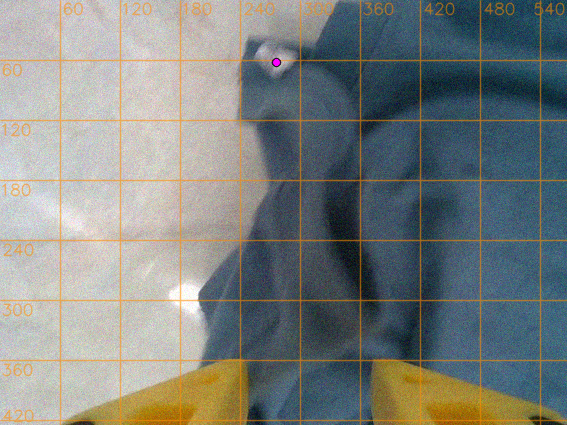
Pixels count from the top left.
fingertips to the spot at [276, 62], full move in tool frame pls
Left: 13 mm, up: 68 mm and forward: 99 mm.

